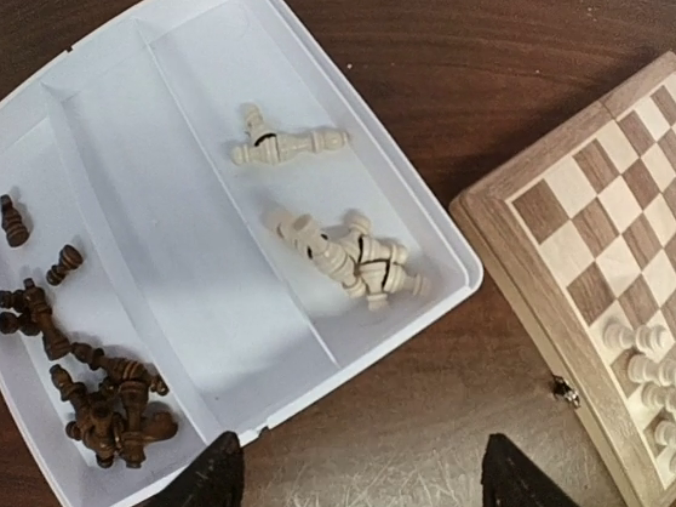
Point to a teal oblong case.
No teal oblong case in view, so I can't say.
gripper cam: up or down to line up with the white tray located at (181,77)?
Looks like up.
